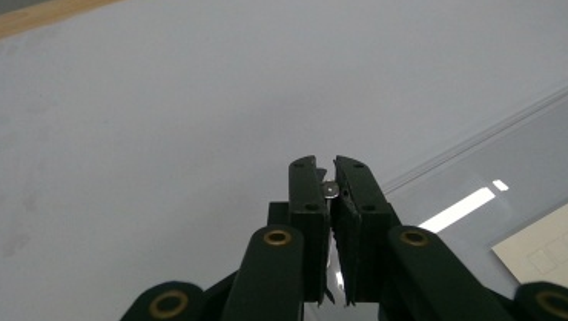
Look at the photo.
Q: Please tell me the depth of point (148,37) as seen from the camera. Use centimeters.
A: ~24.5 centimetres
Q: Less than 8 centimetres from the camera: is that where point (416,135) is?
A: no
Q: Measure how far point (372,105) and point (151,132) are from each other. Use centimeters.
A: ~13.0 centimetres
